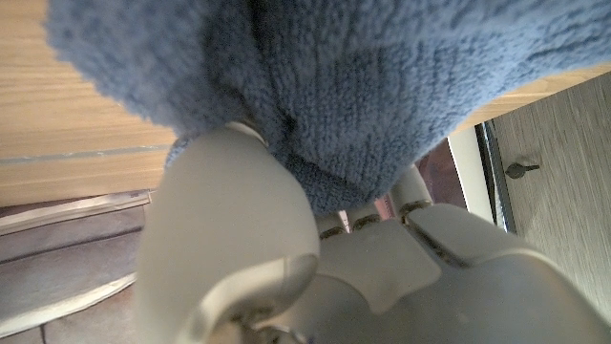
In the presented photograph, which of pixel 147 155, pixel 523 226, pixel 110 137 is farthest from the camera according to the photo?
pixel 523 226

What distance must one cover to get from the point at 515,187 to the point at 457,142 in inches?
17.35

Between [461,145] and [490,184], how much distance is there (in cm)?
33.8

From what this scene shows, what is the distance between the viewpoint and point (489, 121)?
1.545m

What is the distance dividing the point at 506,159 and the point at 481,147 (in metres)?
0.183

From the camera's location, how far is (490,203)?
63.57 inches

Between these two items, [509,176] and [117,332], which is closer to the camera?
[117,332]

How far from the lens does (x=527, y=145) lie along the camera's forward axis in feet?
4.387

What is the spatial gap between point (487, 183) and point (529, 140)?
38.6 cm

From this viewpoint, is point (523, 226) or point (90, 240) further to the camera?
point (523, 226)

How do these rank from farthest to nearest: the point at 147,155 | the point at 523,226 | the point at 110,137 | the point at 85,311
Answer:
the point at 523,226 > the point at 85,311 > the point at 147,155 > the point at 110,137

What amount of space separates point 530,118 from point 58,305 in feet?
7.051

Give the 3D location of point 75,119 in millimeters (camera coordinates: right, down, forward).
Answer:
(-166, -40, 156)

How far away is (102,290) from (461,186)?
908 mm

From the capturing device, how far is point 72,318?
0.415 meters

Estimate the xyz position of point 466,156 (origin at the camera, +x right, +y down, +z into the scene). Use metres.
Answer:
(1.257, -0.157, 1.622)

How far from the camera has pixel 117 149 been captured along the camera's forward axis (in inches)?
8.79

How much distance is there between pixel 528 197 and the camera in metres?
1.373

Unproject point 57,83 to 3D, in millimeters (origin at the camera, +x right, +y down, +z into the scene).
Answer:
(-135, -48, 118)

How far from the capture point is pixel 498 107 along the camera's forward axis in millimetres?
281

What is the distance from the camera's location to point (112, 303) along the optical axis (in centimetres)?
43.9

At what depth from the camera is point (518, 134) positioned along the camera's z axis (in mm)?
1374

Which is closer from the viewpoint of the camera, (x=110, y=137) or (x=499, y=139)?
(x=110, y=137)
